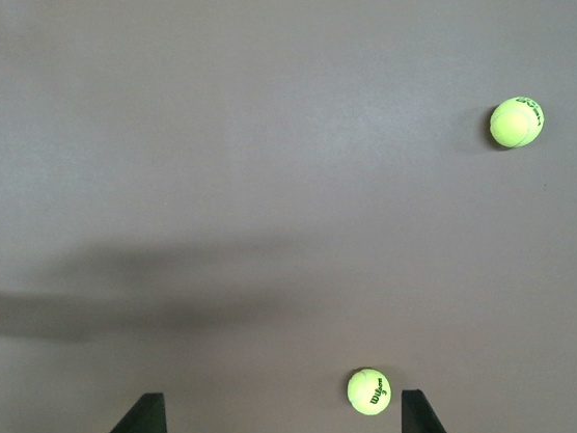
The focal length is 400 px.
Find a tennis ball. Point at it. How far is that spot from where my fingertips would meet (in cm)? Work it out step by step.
Where the fingertips would meet: at (284, 397), depth ≈ 16.4 cm
Tennis ball: at (517, 119), depth ≈ 53.2 cm
Ahead = object depth - fingertip depth = 53.2 - 16.4 = 36.8 cm
Right of the fingertips ≈ 28.7 cm
Down from the fingertips ≈ -23.5 cm
Total distance = √(ahead² + right² + down²) = √(36.8² + 28.7² + (-23.5)²) = 52.3 cm
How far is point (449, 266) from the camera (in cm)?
63.0
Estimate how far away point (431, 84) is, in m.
0.577
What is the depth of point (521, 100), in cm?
53.6
